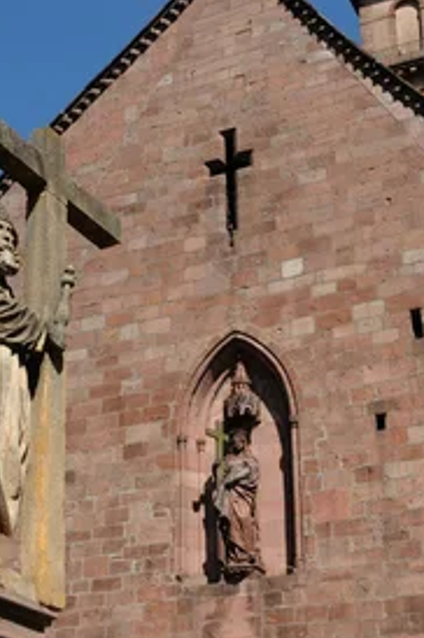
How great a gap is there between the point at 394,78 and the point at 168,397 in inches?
163

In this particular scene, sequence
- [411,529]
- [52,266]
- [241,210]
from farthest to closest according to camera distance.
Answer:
[241,210]
[411,529]
[52,266]

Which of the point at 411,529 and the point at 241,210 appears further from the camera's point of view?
the point at 241,210

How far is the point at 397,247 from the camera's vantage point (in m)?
13.9

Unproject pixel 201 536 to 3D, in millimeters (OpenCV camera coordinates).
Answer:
(-106, 2185, 13899)

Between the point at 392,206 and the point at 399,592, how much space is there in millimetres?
3983

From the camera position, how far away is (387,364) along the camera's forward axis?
1345cm

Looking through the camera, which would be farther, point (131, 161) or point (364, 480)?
point (131, 161)

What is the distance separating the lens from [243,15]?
16.3 metres

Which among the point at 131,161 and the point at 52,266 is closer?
the point at 52,266

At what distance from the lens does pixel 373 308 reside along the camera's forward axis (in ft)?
45.2

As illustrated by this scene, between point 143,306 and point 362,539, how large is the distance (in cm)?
381

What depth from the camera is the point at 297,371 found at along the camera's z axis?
45.7ft

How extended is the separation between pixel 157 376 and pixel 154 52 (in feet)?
14.2

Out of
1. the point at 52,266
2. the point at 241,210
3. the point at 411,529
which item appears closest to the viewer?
the point at 52,266

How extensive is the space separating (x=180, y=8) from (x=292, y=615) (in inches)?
303

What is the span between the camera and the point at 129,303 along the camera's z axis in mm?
15224

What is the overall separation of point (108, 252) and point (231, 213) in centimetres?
155

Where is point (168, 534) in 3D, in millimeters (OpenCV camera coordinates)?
(-433, 2161, 13887)

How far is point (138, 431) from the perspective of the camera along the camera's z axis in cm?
1453

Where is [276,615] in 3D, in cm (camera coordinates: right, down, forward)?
(60, 278, 1301)

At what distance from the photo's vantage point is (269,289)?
1447cm

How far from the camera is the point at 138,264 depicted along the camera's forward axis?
15355mm
